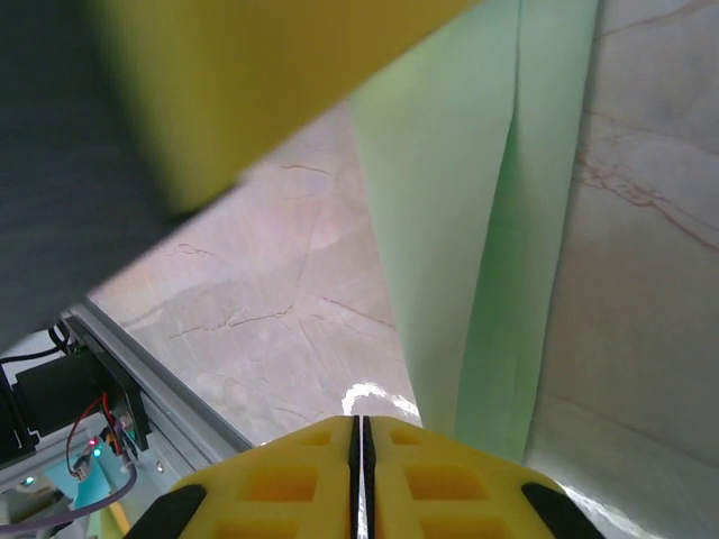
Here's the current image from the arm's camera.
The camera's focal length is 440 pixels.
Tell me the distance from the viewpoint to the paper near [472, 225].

about 0.085 metres

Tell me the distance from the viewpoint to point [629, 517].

about 0.082 metres

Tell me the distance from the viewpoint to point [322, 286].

about 0.130 metres

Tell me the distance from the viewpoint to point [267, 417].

about 0.187 metres

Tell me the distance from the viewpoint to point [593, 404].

about 0.080 metres

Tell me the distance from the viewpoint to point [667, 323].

about 0.067 metres

